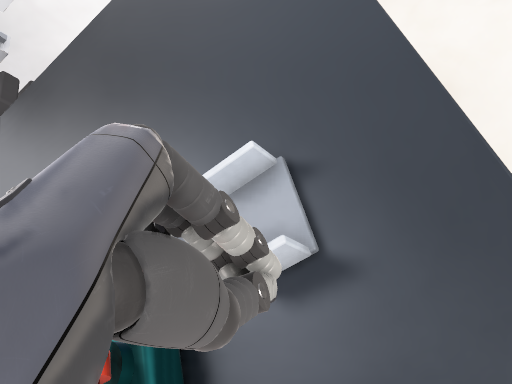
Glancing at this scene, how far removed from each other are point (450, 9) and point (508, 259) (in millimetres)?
1282

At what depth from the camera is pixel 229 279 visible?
0.15 metres

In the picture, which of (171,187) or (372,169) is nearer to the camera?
(171,187)

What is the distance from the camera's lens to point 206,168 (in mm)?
573

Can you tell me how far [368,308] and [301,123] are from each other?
23.3cm

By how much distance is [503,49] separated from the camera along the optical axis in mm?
1188

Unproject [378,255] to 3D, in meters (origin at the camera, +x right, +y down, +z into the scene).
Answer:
(0.116, 0.060, 0.386)

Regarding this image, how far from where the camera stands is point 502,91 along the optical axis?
1.15 metres

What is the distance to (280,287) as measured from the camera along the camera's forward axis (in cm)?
43.6

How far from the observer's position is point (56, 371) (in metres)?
0.07

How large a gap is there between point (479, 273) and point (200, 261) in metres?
0.30

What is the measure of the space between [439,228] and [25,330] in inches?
14.04

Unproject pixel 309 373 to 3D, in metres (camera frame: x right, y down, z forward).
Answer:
(0.051, 0.172, 0.385)

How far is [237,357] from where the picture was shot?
43.7 centimetres

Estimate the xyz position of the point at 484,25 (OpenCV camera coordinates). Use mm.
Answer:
(700, -510, 1248)

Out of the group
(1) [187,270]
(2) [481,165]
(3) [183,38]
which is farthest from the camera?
(3) [183,38]

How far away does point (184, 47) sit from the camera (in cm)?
72.0

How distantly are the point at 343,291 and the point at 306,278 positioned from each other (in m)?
0.04

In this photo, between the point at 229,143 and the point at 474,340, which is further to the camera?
the point at 229,143

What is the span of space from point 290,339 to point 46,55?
101.99 inches

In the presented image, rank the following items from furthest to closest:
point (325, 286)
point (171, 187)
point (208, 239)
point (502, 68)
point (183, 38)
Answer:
point (502, 68) → point (183, 38) → point (325, 286) → point (208, 239) → point (171, 187)

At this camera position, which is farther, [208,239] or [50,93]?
[50,93]

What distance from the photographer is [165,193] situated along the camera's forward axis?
12.5 cm
